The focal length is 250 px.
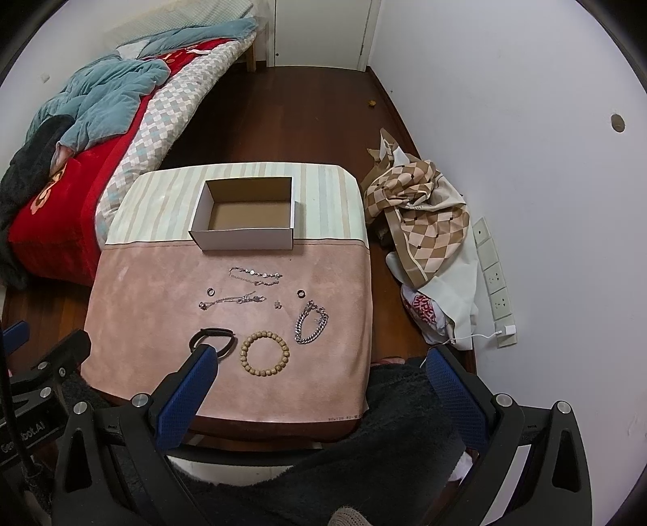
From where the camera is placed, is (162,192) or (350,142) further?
(350,142)

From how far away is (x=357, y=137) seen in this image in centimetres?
129.6

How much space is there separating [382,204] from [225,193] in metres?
0.518

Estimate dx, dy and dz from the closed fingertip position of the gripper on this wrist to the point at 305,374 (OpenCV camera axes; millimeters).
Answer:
(-26, 123, 247)

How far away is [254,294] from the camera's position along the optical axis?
420 mm

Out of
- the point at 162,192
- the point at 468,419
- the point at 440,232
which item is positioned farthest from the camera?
the point at 440,232

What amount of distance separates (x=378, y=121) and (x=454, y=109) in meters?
0.718

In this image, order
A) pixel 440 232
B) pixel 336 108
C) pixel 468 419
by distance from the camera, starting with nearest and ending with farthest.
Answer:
1. pixel 468 419
2. pixel 440 232
3. pixel 336 108

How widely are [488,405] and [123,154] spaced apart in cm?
87.5

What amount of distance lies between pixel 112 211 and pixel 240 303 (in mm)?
449

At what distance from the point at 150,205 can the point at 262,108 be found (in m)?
1.296

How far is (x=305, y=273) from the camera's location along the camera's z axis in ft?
1.460

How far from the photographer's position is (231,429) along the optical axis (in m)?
0.329

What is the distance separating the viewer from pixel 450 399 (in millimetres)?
83

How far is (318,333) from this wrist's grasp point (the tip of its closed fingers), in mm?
281

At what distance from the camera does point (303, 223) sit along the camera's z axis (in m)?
0.486

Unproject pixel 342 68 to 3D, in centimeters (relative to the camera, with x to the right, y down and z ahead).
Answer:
(20.0, -197.5, 178.0)

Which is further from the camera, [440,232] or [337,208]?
[440,232]

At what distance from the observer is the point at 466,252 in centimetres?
78.6

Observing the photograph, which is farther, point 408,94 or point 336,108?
point 336,108

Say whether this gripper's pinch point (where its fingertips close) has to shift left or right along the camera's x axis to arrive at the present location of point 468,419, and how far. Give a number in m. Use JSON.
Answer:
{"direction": "right", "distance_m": 0.052}

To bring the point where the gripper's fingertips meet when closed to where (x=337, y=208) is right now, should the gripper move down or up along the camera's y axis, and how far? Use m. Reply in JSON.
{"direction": "up", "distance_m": 0.172}

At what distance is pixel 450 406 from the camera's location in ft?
0.269

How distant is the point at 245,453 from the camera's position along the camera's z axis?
1.137 feet

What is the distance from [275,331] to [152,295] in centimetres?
25.3

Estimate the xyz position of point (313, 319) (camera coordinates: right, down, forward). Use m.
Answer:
(-0.014, 0.075, 0.414)

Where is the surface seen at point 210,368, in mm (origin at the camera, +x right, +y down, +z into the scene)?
(-50, 42, 99)
